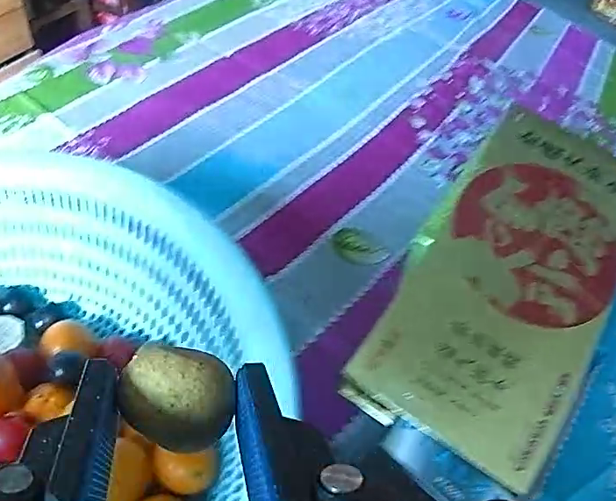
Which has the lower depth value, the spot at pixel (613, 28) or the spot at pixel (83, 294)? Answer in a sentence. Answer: The spot at pixel (83, 294) is closest.
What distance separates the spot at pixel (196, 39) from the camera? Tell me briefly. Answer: Depth: 60 centimetres.
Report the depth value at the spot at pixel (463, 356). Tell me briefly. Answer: 27 centimetres, roughly.
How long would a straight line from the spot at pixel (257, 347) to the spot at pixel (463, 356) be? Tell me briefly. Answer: Around 11 centimetres.
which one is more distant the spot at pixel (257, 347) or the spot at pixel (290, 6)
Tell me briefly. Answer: the spot at pixel (290, 6)
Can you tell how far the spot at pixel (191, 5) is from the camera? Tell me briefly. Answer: Around 66 centimetres.
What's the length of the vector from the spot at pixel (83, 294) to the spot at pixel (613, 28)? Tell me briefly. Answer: 101 centimetres
